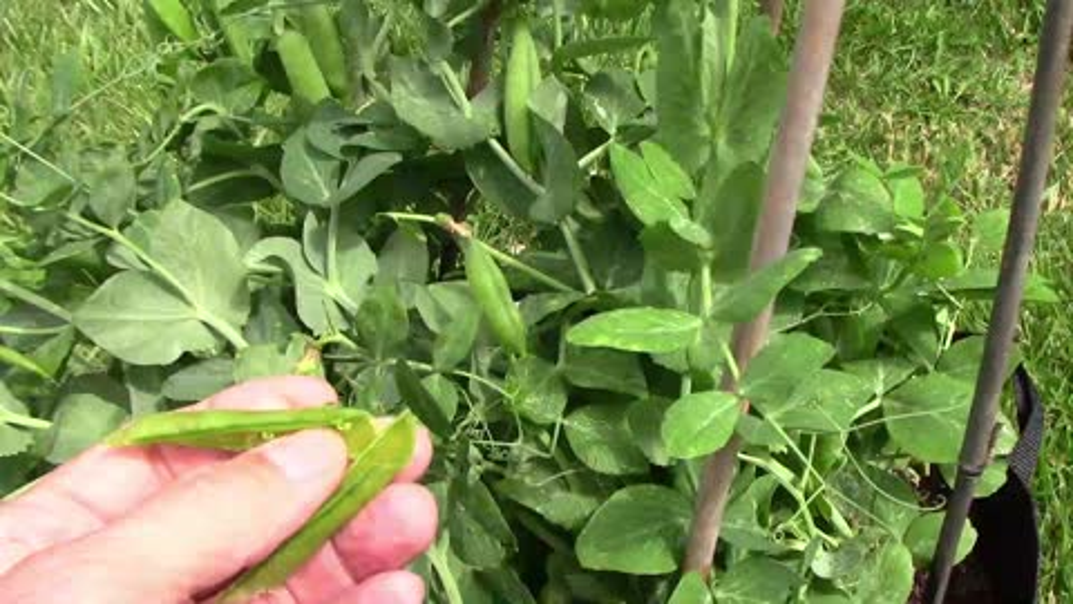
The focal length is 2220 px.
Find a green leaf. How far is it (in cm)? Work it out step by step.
Pixel: (175, 300)
Edges: (106, 350), (231, 233)
Apparent size = √((231 − 106)² + (350 − 233)²) = 171 px
Real size ≈ 4.6 cm
Depth = focal length × real size / apparent size = 2220 × 4.6 / 171 = 59.7 cm
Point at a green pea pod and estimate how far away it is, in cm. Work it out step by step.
Pixel: (242, 428)
Edges: (106, 439), (372, 423)
Apparent size = √((372 − 106)² + (439 − 423)²) = 266 px
Real size ≈ 6.7 cm
Depth = focal length × real size / apparent size = 2220 × 6.7 / 266 = 55.9 cm
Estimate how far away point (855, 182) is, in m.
0.59
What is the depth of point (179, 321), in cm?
59.6
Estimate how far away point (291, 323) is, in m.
0.62
